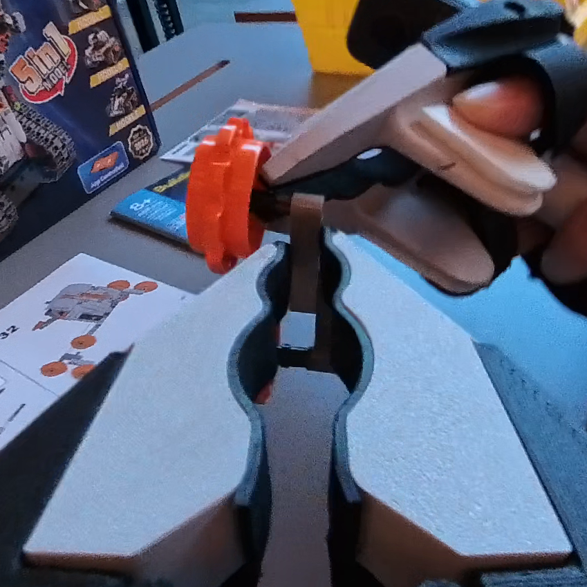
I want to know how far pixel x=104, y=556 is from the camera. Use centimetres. About 6.5 centimeters.
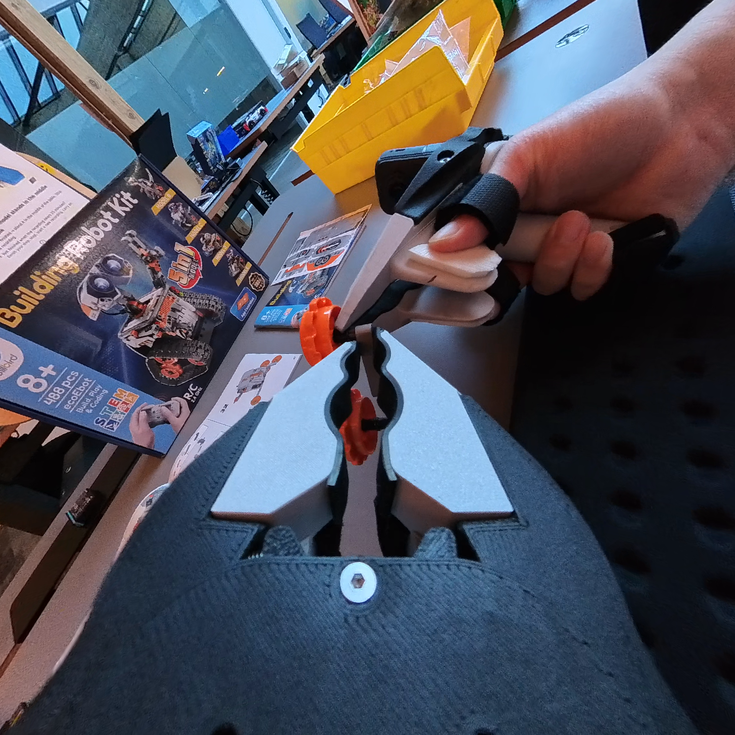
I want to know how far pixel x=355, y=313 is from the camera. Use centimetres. About 14.8 centimeters.
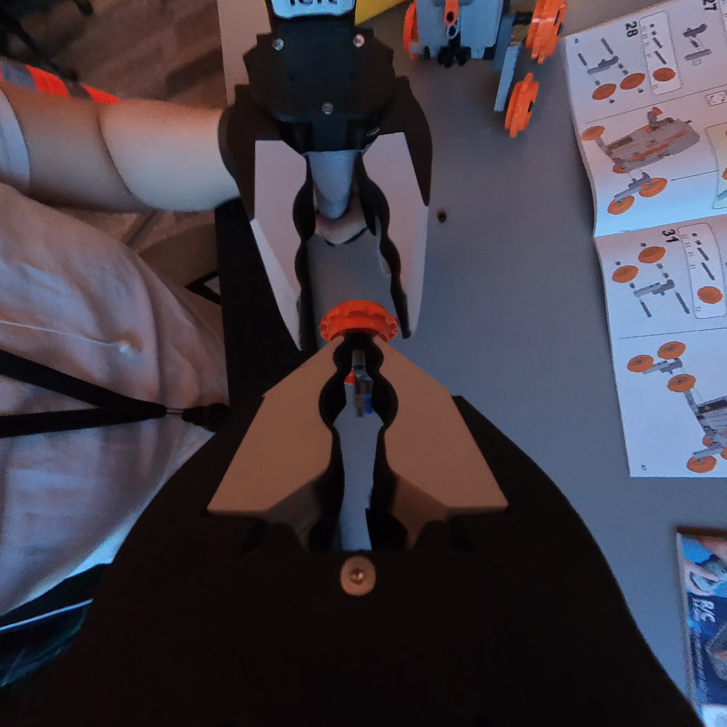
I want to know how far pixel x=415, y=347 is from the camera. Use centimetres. About 27.7 centimeters.
